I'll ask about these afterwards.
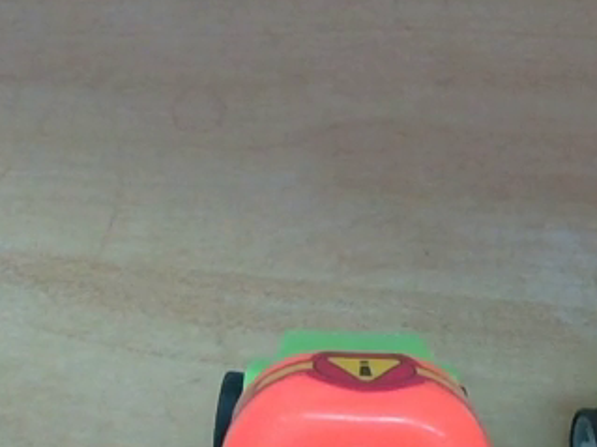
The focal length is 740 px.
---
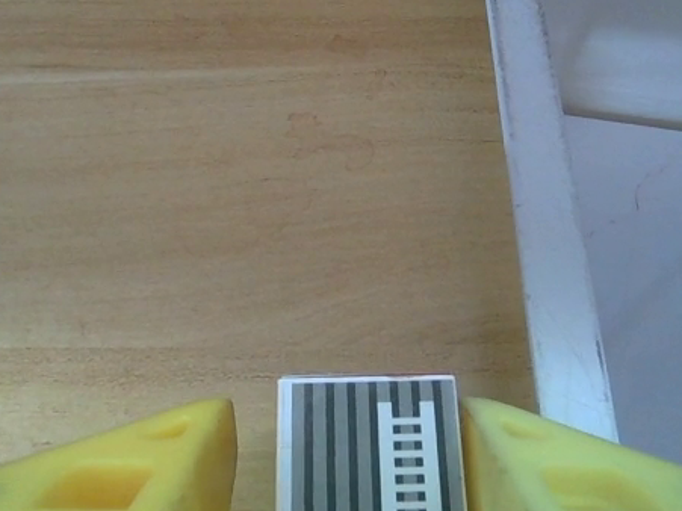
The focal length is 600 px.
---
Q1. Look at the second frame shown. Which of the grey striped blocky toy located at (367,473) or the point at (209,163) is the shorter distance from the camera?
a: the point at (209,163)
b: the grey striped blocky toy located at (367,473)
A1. b

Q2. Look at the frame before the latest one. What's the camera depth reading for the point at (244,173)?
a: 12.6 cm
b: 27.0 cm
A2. a

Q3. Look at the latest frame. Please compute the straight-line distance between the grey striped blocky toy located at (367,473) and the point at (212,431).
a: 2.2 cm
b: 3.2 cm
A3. a

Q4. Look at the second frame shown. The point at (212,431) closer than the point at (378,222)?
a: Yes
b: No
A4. a

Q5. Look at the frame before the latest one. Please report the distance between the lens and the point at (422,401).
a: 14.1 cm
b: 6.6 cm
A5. b

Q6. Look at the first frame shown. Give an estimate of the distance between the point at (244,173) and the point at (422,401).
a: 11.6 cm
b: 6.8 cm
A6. b

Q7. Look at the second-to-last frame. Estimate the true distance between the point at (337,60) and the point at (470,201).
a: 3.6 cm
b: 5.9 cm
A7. a

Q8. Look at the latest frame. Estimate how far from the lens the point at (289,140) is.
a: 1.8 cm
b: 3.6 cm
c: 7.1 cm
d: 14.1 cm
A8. d

